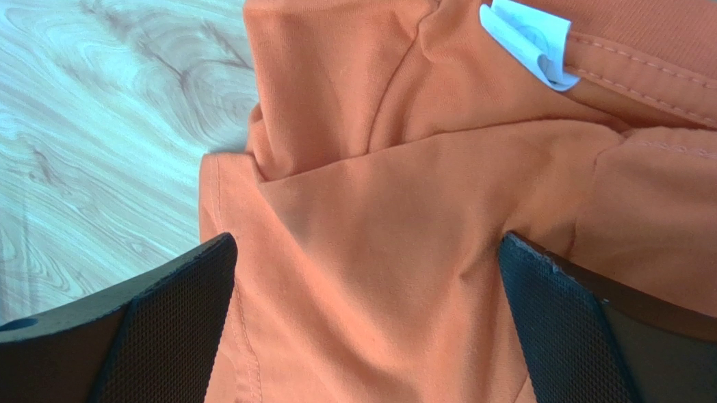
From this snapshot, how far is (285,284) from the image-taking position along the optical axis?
0.191 meters

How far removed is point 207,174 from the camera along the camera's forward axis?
0.707 ft

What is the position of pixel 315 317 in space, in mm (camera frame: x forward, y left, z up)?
(184, 18, -47)

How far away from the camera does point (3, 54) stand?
0.982 feet

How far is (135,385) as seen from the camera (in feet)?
0.286

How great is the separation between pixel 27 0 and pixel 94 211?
0.136 m

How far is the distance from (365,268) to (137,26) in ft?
0.573

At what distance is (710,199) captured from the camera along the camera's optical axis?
10.8 centimetres

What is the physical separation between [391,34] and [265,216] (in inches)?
3.71

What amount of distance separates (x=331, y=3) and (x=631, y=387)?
0.140 m

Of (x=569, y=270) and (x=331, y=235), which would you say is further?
(x=331, y=235)

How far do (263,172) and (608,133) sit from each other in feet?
0.420

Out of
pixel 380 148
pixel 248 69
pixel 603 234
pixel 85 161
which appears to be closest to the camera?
pixel 603 234

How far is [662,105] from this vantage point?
0.113 m

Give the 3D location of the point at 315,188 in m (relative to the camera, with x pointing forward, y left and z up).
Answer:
(0.168, 0.016, 0.005)

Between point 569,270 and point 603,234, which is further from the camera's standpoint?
point 603,234

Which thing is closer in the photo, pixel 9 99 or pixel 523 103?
pixel 523 103

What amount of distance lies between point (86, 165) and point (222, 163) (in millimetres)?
126

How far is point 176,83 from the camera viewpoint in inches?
8.63

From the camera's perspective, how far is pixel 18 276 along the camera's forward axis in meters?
0.362

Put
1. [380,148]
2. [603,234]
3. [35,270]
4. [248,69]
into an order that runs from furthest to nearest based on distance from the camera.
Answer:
1. [35,270]
2. [248,69]
3. [380,148]
4. [603,234]

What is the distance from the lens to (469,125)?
0.462 feet

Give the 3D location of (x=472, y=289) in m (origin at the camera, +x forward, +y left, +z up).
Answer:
(0.145, -0.038, -0.029)
